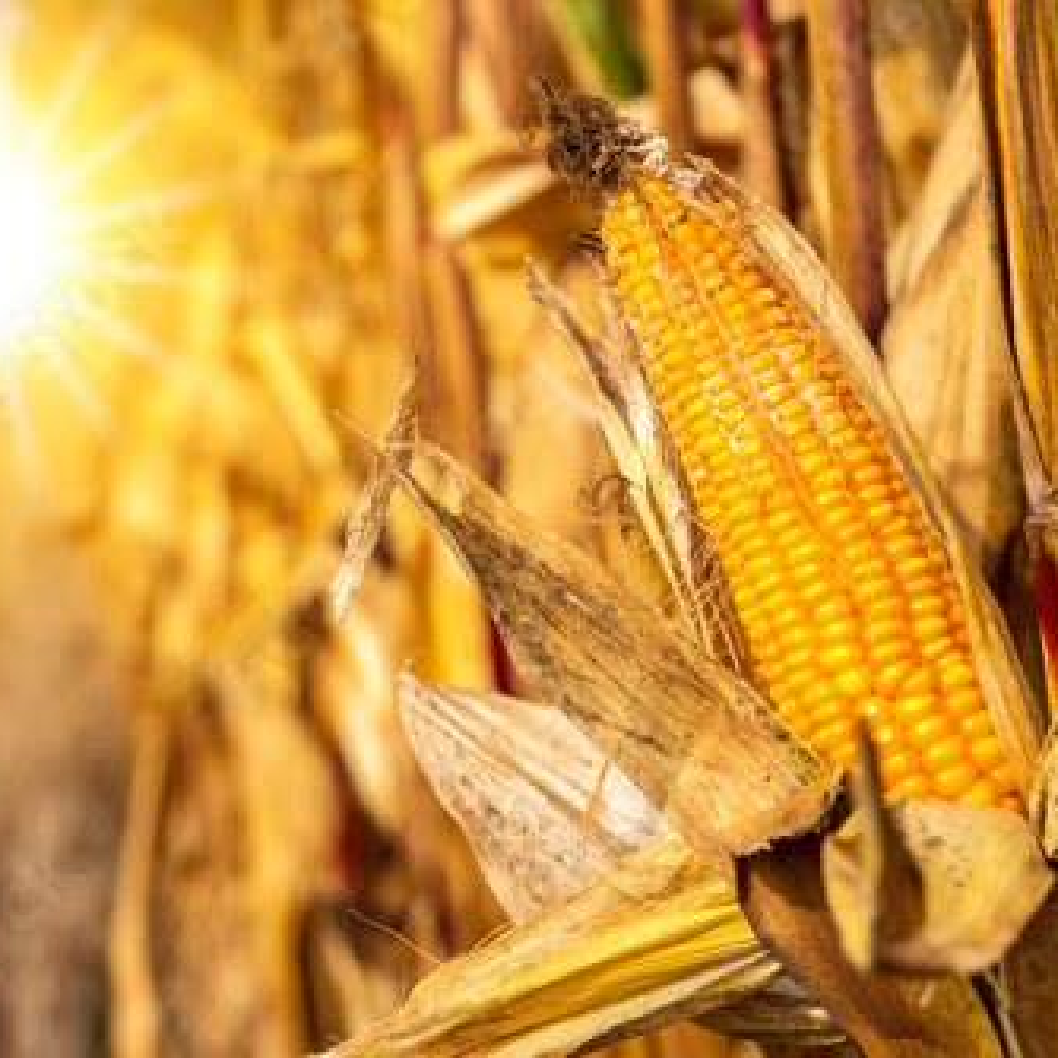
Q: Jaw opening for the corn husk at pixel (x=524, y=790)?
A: 4.1 cm
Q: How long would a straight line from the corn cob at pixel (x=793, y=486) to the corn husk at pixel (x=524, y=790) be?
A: 10.2 cm
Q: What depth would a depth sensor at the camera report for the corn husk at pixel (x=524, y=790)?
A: 30.5 cm
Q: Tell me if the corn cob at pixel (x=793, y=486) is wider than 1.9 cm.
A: yes
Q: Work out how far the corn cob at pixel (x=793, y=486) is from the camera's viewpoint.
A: 26.6 cm
